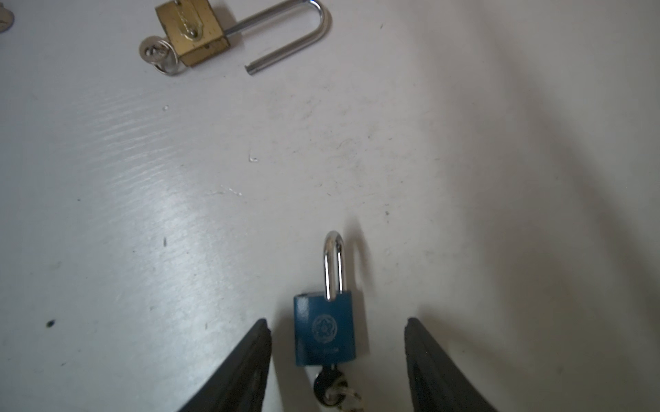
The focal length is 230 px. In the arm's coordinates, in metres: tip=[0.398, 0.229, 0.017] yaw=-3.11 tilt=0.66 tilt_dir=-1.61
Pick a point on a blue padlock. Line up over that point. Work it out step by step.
Blue padlock: at (324, 331)
Where the gripper would land: (336, 332)
Error right in the picture ≈ -0.005 m
Error up in the picture ≈ 0.000 m
Picture right, in the arm's axes = (cos(yaw), sin(yaw)) = (cos(-3.11), sin(-3.11)) = (-1.000, -0.032)
Picture up, in the arm's axes = (-sin(yaw), cos(yaw)) = (0.032, -1.000)
Move = error right × picture right + error up × picture up = -0.005 × (-1.000, -0.032) + 0.000 × (0.032, -1.000) = (0.005, 0.000) m
New position = tip + move = (0.398, 0.229) + (0.005, 0.000) = (0.403, 0.229) m
Distance to move = √(0.005² + 0.000²) = 0.005 m
Already lined up (within 0.02 m)? 0.005 < 0.02, so yes
